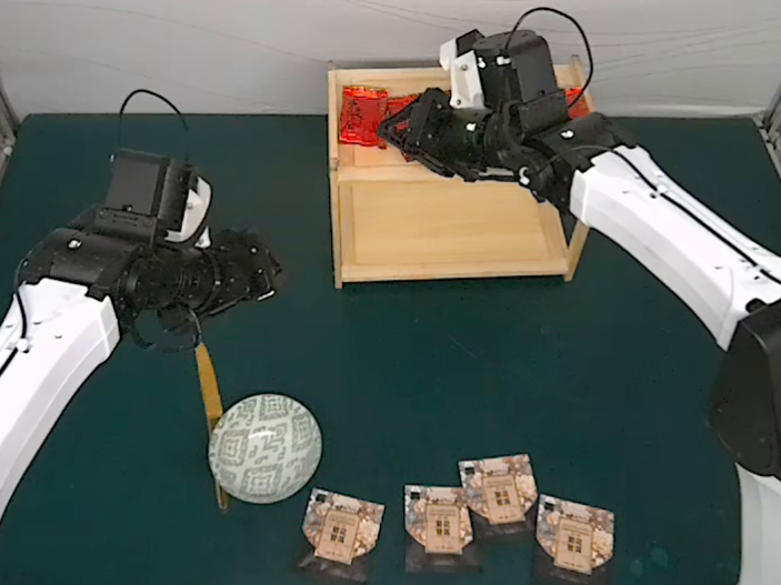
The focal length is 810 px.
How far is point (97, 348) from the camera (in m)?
0.547
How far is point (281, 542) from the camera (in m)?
0.846
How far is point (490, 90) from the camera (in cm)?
72.0
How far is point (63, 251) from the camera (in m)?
0.573
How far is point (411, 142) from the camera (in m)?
0.784
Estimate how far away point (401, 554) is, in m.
0.833
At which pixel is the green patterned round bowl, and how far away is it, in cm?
(266, 446), 90.2 cm
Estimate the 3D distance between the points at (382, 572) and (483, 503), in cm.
12.8
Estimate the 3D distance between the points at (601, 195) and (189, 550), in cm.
56.7
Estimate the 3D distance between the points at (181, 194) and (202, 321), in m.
0.133
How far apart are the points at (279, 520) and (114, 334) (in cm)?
38.7
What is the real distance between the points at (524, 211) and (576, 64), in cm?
22.5
